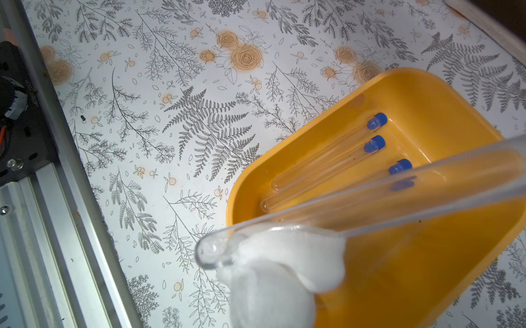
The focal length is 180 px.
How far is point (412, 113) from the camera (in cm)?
21.2
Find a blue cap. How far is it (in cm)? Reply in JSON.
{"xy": [375, 144], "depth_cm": 21.7}
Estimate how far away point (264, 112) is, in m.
0.244
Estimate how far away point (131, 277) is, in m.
0.198
